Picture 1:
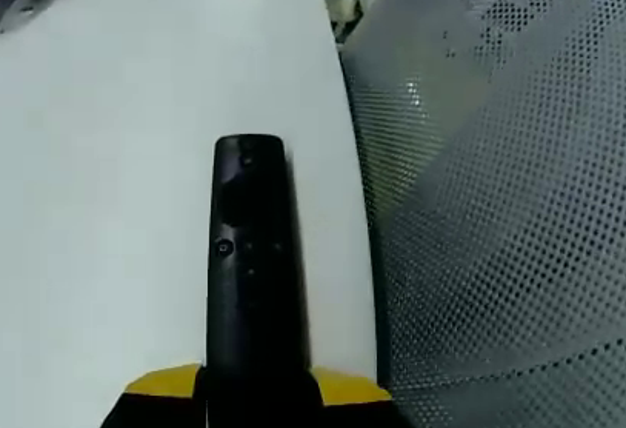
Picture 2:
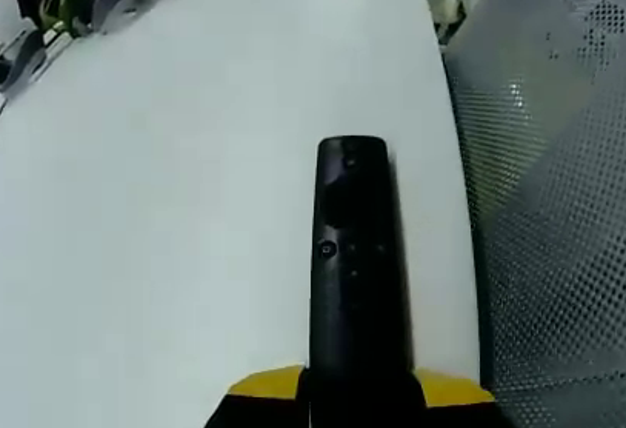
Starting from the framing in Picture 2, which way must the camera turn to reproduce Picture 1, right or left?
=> Right.
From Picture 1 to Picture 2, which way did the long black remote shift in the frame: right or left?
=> Right.
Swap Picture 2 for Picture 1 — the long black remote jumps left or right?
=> Left.
